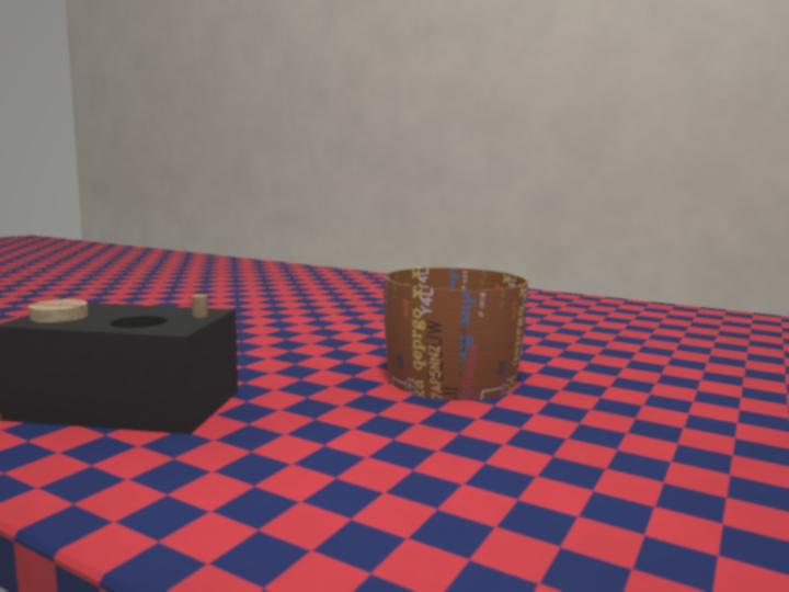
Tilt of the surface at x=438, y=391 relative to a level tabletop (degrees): 81
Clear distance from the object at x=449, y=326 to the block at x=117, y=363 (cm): 9
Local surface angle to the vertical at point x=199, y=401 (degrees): 0
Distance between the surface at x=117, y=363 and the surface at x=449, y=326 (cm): 18
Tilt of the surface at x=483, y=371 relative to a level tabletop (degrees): 84
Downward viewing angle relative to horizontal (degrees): 11
